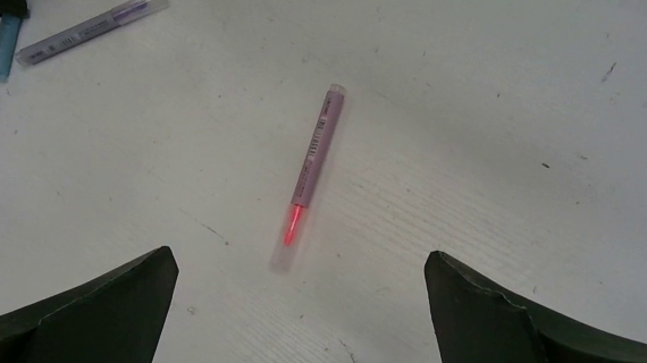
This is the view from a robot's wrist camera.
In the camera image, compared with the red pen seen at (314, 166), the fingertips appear lower.
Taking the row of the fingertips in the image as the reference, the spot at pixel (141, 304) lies below it.
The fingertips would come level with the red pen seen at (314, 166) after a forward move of 114 mm.
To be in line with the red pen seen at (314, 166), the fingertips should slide 4 mm to the right.
